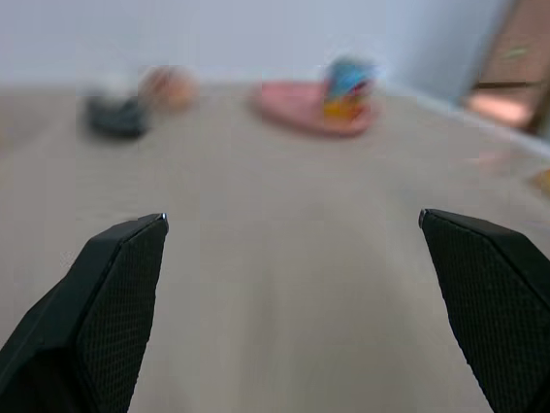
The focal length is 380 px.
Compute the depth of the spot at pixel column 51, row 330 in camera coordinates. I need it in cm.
5.6 centimeters.
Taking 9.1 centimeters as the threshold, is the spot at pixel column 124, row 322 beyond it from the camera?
No
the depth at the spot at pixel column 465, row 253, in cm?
It's 8.4 centimeters away.
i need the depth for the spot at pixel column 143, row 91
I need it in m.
I'd estimate 0.503 meters.
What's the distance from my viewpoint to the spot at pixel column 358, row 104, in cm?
It's 54.4 centimeters away.
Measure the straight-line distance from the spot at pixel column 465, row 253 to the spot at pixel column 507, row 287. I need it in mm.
About 15 millimeters apart.
